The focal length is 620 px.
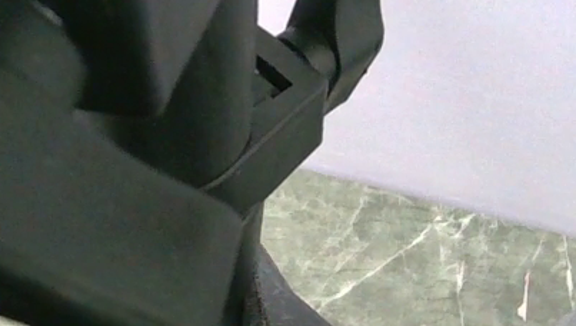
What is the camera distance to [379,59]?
51.9cm

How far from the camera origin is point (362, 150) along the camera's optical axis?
1.998 feet

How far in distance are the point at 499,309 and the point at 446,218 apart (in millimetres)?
99

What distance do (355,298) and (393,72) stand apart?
0.668 feet

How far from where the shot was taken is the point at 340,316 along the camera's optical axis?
21.87 inches

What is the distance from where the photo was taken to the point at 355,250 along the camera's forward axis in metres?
0.594

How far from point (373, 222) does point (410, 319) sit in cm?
10.2

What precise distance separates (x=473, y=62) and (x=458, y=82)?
24 millimetres

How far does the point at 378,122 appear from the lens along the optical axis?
1.883ft

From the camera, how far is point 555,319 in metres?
0.567

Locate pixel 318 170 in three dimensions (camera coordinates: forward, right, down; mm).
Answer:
(644, 29, 8)

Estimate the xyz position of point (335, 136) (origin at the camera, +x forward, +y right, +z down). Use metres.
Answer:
(0.602, 0.044, -0.025)

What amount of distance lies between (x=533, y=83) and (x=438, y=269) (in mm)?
191

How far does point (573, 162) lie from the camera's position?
549 millimetres

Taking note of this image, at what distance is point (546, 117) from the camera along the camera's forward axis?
0.521 meters

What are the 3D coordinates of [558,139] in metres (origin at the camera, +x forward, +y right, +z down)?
(0.535, 0.223, -0.019)

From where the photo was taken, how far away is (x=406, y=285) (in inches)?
22.71
